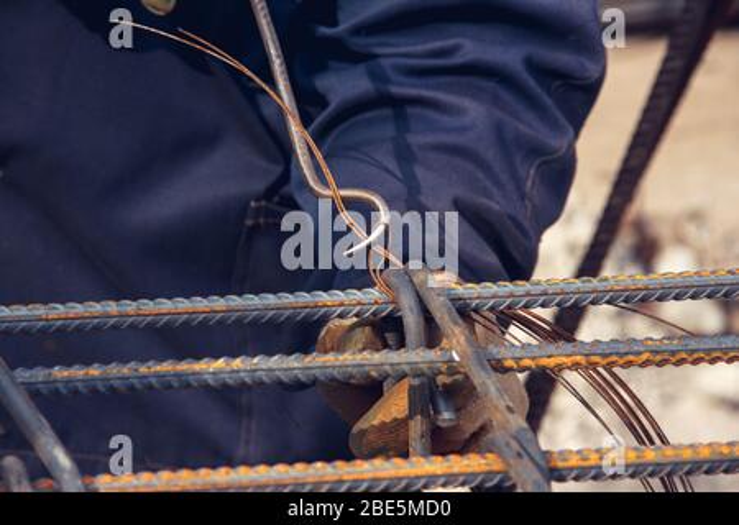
[INFO] distance camera to the dirty work glove at column 391, row 404 (inches): 39.5
